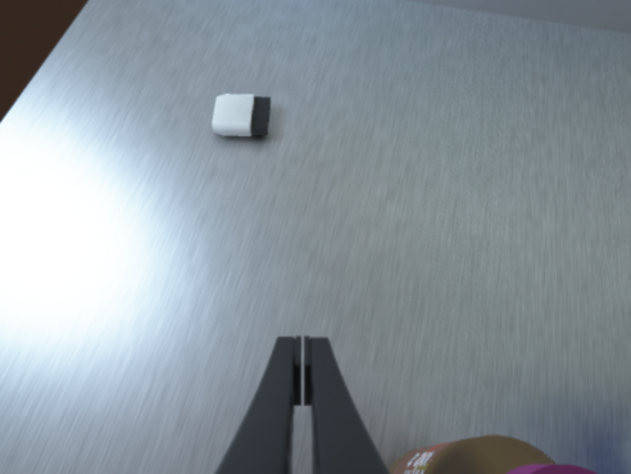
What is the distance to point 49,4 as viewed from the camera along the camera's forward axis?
1735mm

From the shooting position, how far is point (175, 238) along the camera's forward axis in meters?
0.257

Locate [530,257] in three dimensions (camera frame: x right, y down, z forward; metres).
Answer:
(0.124, 0.012, 0.255)

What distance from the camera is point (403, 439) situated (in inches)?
8.14

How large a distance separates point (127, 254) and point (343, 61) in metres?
0.207

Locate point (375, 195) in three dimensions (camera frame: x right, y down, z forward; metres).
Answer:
(0.037, -0.025, 0.274)

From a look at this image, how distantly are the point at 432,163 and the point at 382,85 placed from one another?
0.244 ft

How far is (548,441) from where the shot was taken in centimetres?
20.8

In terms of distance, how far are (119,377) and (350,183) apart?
173mm

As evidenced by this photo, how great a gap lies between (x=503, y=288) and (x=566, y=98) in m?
0.159

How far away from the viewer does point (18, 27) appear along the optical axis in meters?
1.669

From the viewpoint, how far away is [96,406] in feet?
0.691

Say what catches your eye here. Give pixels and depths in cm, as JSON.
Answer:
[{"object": "plug", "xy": [241, 114], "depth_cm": 29.0}]

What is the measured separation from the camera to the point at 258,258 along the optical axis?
0.826 ft

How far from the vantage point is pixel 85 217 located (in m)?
0.263
